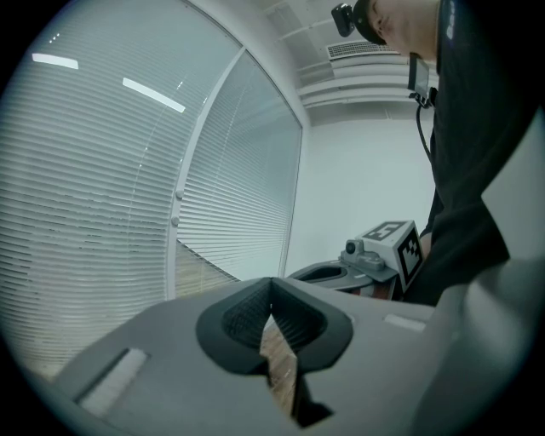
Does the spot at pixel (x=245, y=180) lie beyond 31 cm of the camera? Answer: yes
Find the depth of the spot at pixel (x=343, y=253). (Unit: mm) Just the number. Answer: 179
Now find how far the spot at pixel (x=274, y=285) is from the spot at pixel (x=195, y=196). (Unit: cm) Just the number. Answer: 47.3
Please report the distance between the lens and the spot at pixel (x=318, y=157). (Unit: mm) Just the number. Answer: 1095
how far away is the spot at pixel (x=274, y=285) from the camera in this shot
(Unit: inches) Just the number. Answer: 3.7
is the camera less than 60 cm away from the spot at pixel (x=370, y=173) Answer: no
